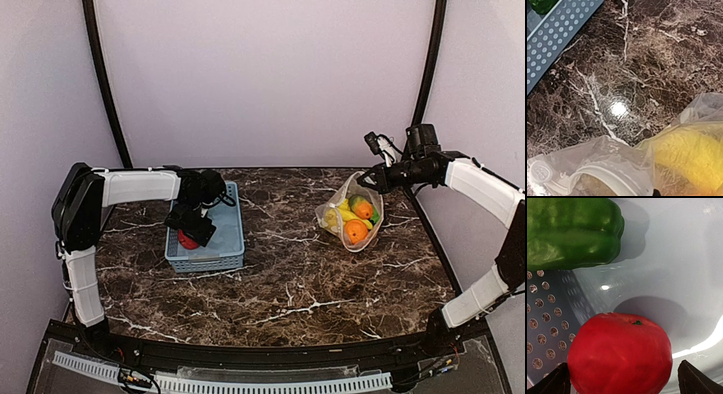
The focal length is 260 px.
please estimate depth for pixel (574, 145)
Give it in centimetres. Roughly is fine. Say it as you would aloud.
Answer: Thirty-seven centimetres.
How long would a straight line from pixel (579, 50) to pixel (603, 10) be in centimetres? Roughly is fine. Say it as you would aloud.
Answer: Nine centimetres.
Now determine: pixel (695, 97) or pixel (607, 24), which is farther from the camera?
Answer: Pixel (607, 24).
Would pixel (698, 76) be more than 60 centimetres from the camera in this shot? Yes or no?
Answer: No.
Quick one: depth of pixel (579, 13) in centimetres? Roughly is fine. Say it as you would aloud.
Answer: Forty-three centimetres.
please estimate depth for pixel (603, 10)
Give it in centimetres. Roughly is fine. Say it as you would aloud.
Answer: Forty-six centimetres.
From the camera's point of view, is pixel (579, 50) more than 20 centimetres away? Yes or no?
Answer: Yes.
distance pixel (698, 76) and pixel (574, 145)
Give it in centimetres. Roughly is fine. Say it as you would aloud.
Answer: Twenty centimetres.
